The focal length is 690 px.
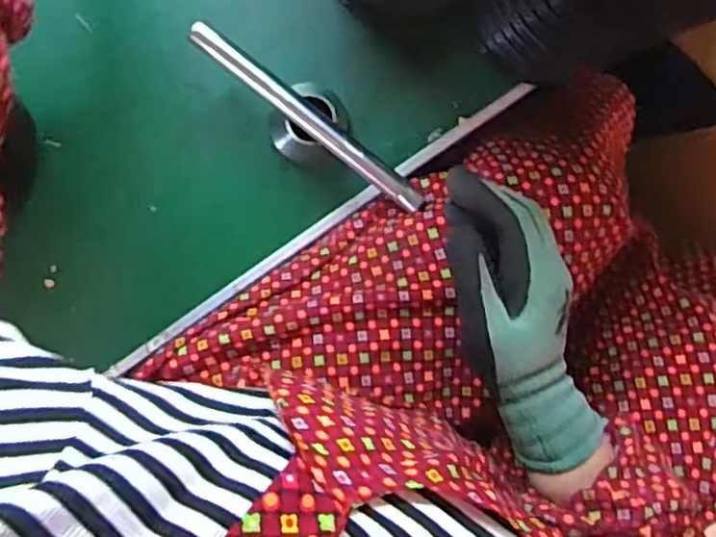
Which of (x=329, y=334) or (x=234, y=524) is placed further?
(x=329, y=334)

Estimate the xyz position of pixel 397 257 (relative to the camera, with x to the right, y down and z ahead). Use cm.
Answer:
(2.9, -0.8, 49.8)

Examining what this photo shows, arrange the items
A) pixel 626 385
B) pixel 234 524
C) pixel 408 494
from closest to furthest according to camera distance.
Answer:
1. pixel 234 524
2. pixel 408 494
3. pixel 626 385

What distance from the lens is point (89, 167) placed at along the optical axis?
54.1 cm

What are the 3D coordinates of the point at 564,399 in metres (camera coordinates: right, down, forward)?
(0.133, 0.084, 0.441)

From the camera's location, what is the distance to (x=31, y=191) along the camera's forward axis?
529 millimetres

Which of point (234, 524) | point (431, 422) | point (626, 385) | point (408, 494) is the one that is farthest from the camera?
point (626, 385)

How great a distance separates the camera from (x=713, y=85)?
0.627m

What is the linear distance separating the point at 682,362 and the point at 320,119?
1.062 ft

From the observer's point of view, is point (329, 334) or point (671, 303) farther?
point (671, 303)

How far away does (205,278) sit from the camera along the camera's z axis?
0.577 meters

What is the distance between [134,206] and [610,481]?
40.4cm

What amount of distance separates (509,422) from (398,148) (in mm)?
240

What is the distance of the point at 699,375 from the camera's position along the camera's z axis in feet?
1.668

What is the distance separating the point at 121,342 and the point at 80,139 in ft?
0.549

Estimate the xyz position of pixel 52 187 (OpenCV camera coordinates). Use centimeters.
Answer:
(-23.8, -6.3, 53.5)

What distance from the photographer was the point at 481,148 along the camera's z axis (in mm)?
543

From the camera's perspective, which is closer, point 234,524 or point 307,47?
point 234,524

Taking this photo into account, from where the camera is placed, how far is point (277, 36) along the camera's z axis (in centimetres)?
54.7

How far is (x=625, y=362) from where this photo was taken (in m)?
0.533

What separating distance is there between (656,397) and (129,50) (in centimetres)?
47.8

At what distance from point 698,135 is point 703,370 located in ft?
0.825

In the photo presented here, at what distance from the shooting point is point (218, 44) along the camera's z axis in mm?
475
